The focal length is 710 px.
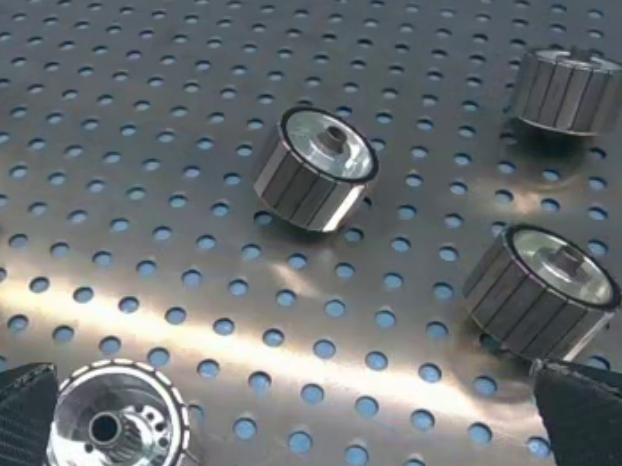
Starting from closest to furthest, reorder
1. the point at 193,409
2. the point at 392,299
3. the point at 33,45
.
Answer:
1. the point at 193,409
2. the point at 392,299
3. the point at 33,45

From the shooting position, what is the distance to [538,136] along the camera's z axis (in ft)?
0.954

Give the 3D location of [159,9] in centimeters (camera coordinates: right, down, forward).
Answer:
(-7.1, -10.4, 33.3)

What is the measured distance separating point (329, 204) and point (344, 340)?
0.044 m

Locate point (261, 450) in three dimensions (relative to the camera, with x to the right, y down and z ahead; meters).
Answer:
(-0.013, 0.060, 0.190)

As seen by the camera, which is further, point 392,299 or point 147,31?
point 147,31

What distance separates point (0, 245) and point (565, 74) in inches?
8.16

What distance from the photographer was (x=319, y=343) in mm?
217

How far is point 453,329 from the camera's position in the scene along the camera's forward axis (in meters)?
0.225

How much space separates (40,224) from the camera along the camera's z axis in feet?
0.780

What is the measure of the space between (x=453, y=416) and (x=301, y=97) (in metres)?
0.149

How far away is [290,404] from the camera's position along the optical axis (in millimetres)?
201

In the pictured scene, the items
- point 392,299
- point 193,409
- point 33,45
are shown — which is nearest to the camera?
point 193,409

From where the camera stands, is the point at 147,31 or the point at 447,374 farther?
the point at 147,31

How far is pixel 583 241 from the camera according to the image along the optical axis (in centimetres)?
25.5

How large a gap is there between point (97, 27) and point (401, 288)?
0.189 metres

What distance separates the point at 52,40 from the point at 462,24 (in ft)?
0.604

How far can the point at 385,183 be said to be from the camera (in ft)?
0.875

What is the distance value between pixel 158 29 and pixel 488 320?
20.0 cm

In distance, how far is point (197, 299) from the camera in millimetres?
223

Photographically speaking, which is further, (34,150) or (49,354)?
(34,150)

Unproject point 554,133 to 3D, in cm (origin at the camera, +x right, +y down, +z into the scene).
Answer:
(9.4, -3.8, 29.3)

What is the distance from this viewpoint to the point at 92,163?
260mm
